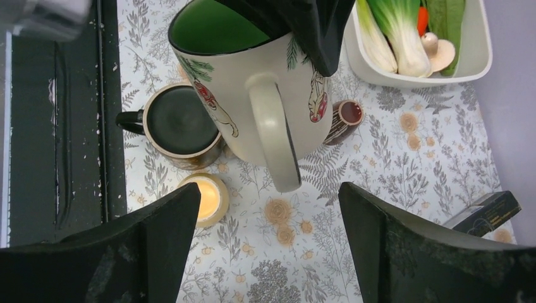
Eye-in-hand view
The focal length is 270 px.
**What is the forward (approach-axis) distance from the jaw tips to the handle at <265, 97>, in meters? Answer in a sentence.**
In the gripper's forward direction, the gap from the tips to the handle at <265, 97> measures 0.029 m.

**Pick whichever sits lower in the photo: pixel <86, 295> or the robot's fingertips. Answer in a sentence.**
Pixel <86, 295> is lower in the photo.

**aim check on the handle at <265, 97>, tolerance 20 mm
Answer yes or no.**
No.

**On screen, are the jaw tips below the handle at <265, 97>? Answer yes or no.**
Yes.

